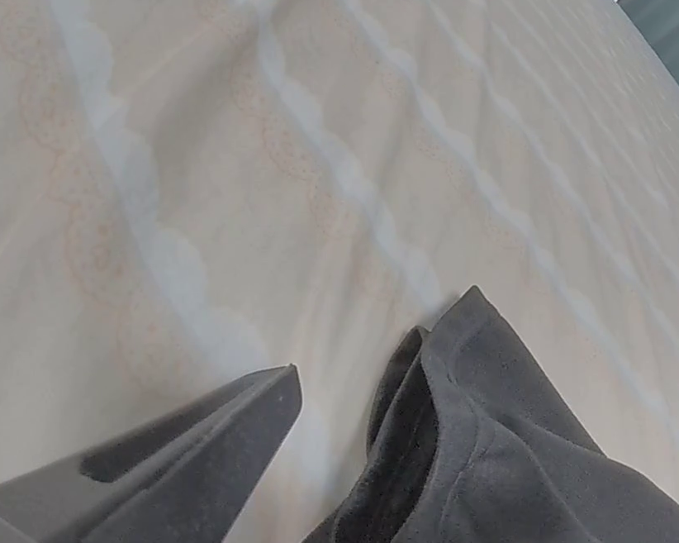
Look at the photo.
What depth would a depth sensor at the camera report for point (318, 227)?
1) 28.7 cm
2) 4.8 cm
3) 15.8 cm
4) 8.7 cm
3) 15.8 cm
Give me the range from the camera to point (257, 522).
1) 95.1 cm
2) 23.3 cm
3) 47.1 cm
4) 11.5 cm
4) 11.5 cm
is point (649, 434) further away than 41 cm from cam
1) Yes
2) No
2) No
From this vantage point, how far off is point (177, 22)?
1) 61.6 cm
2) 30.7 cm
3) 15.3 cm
3) 15.3 cm
